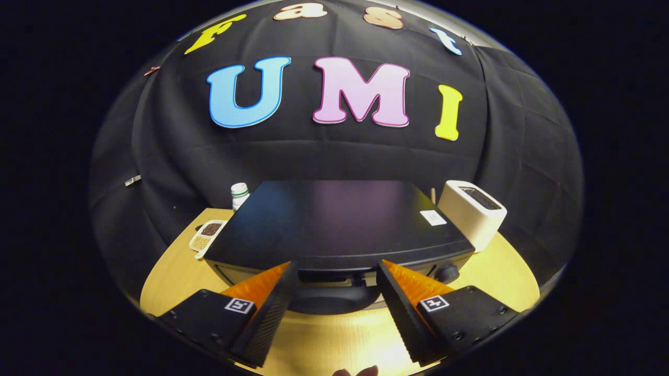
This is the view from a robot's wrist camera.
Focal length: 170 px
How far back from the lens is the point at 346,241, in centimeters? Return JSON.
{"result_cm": 18.2}

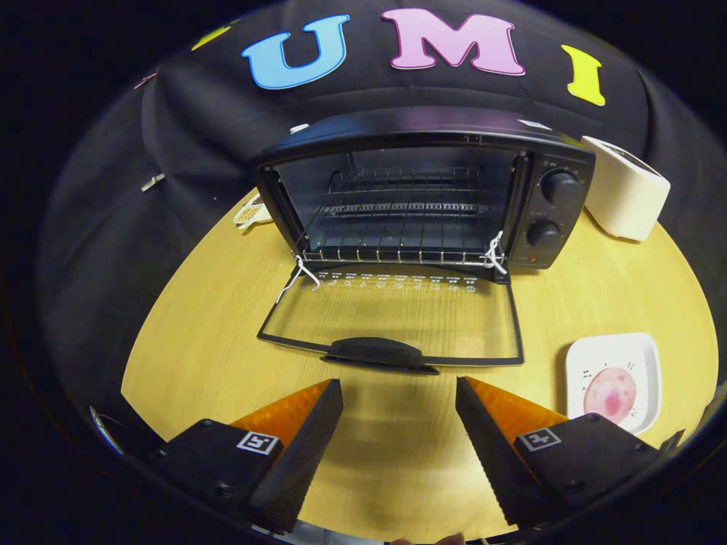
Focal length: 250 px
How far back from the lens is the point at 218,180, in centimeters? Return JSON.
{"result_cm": 65.2}

